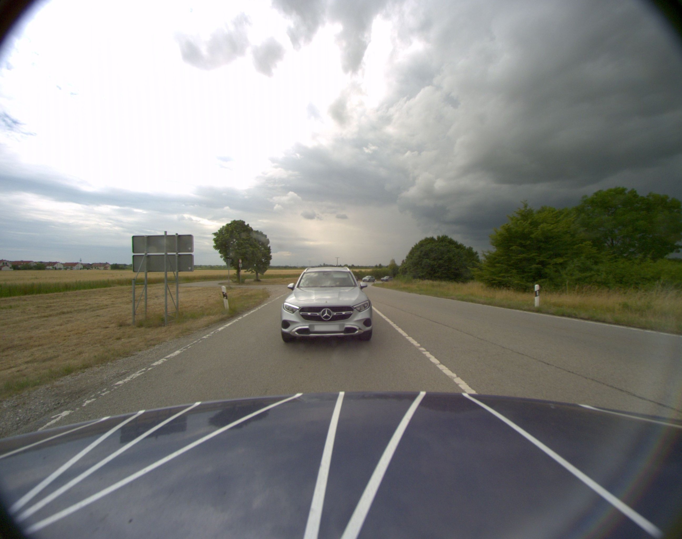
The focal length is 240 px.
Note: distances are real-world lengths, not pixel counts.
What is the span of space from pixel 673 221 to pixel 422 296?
17.2 meters

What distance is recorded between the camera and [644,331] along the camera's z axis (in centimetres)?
655

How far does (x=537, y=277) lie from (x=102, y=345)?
22.9 m

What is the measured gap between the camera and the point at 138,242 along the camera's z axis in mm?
8031

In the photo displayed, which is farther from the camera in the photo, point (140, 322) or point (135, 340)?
point (140, 322)

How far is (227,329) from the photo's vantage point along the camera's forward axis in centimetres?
691

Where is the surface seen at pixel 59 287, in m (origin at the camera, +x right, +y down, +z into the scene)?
(-21.83, 1.14, 18.52)

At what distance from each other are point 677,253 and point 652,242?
1955 millimetres

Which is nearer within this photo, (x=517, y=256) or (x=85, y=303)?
(x=85, y=303)

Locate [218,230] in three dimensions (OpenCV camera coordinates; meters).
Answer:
(-15.56, -5.17, 30.15)

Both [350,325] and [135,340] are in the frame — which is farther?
[135,340]

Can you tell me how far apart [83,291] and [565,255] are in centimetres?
3649

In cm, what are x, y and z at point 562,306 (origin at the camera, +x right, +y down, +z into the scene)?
(947, 146, 1030)

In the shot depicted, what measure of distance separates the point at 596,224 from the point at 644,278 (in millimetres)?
7569

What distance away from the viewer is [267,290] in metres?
20.9

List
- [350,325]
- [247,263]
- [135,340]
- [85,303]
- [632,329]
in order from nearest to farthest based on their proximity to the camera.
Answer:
[350,325]
[135,340]
[632,329]
[85,303]
[247,263]

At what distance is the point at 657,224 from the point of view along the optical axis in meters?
16.8

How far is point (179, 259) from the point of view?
7960mm

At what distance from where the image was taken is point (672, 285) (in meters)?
11.8

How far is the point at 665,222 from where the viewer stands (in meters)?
16.2

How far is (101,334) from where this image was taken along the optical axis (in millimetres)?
6954

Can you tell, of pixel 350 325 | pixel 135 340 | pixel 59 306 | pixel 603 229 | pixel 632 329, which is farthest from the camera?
pixel 603 229

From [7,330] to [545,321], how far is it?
17430mm
